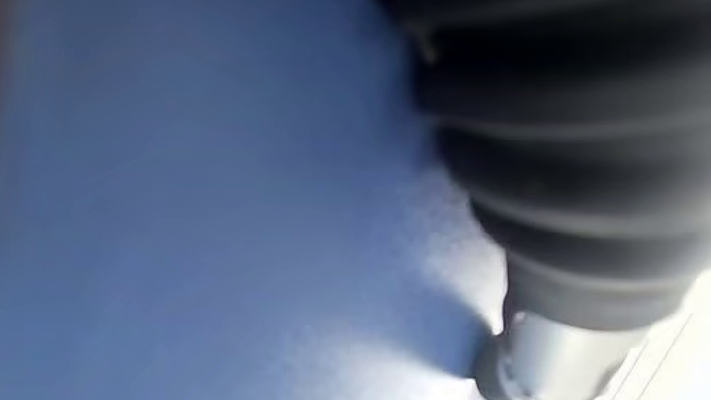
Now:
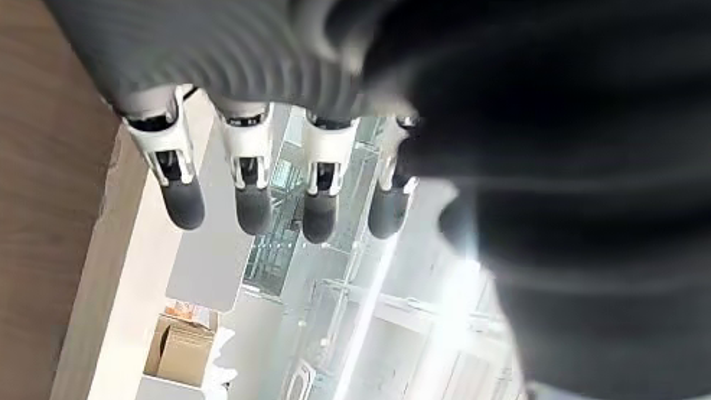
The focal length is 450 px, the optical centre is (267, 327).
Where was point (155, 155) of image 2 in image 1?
moved
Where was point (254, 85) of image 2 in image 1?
moved
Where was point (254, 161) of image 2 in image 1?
moved
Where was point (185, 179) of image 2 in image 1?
moved
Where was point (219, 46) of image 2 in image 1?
moved
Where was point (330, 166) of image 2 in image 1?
moved
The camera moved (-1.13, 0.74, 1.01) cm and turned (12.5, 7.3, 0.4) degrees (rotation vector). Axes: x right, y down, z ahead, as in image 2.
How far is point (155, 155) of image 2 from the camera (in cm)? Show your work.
Same point in image 1: it moved, so can't triangulate
Depth by eye ≈ 15.3 cm
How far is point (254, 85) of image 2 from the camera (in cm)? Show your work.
Same point in image 1: it moved, so can't triangulate
Depth by eye ≈ 8.3 cm
